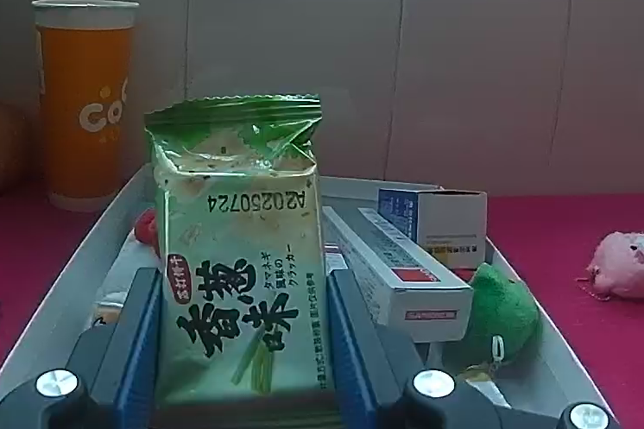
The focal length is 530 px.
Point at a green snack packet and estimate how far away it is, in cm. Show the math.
Pixel: (239, 250)
Endpoints: (164, 273), (324, 267)
Span in pixels = sqrt((324 - 164)^2 + (273 - 267)^2) = 160 px
Actual span: about 3.6 cm
Depth = focal length * actual span / span in pixels = 530 * 3.6 / 160 = 11.9 cm
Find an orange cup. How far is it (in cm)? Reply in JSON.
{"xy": [84, 99], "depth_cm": 38.8}
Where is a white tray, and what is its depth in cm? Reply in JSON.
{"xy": [53, 311], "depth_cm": 23.5}
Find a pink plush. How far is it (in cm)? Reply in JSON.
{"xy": [632, 263], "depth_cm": 30.2}
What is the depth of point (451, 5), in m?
0.47
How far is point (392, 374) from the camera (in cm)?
8.2
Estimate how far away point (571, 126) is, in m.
0.51
